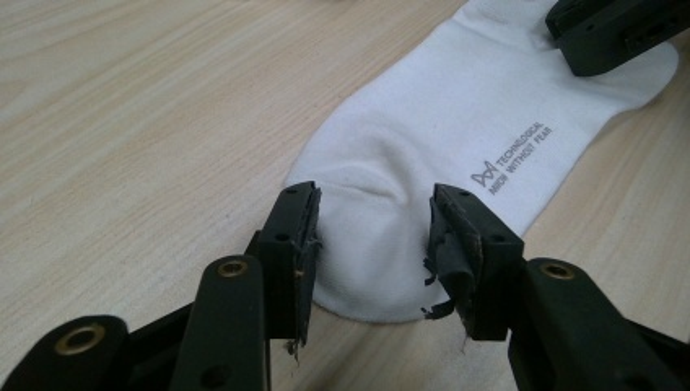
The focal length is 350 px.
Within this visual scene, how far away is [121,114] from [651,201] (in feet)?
0.657

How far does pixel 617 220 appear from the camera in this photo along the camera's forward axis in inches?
4.94

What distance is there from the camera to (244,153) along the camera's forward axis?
0.415ft

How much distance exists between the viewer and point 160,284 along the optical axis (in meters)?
0.103

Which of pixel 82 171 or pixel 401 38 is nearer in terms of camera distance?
pixel 82 171

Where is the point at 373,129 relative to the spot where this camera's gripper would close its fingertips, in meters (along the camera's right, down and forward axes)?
(0.000, -0.030, 0.007)

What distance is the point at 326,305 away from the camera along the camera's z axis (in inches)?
3.93

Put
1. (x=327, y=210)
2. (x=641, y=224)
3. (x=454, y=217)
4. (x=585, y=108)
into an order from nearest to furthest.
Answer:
(x=454, y=217), (x=327, y=210), (x=641, y=224), (x=585, y=108)

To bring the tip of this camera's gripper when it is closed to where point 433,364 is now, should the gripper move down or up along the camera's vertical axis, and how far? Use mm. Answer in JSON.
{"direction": "down", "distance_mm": 39}

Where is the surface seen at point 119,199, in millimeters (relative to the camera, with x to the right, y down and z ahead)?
(-73, 1, 114)

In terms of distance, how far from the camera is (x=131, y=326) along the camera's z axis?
9.7 centimetres

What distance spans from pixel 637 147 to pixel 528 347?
0.126m

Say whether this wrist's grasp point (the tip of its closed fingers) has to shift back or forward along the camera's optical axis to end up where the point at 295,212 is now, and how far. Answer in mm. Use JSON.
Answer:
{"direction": "back", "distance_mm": 34}

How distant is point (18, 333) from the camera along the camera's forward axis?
0.094 metres

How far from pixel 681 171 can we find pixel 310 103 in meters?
0.149

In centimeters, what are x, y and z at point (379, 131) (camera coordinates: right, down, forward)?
(1.2, -2.2, 12.0)

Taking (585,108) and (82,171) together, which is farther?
(585,108)

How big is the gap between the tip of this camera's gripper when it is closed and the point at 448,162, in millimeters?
32

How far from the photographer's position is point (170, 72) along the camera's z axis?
0.142 m

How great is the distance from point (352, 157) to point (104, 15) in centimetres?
13.4

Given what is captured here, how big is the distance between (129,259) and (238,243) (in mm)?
32

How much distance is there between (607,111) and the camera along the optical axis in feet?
0.482

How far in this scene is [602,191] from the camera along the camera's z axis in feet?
0.430

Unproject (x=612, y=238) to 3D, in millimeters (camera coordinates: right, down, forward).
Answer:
(93, 15, 122)

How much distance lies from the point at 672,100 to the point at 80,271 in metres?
0.241

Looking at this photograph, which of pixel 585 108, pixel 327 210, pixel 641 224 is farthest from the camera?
pixel 585 108

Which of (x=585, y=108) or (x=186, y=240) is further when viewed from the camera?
(x=585, y=108)
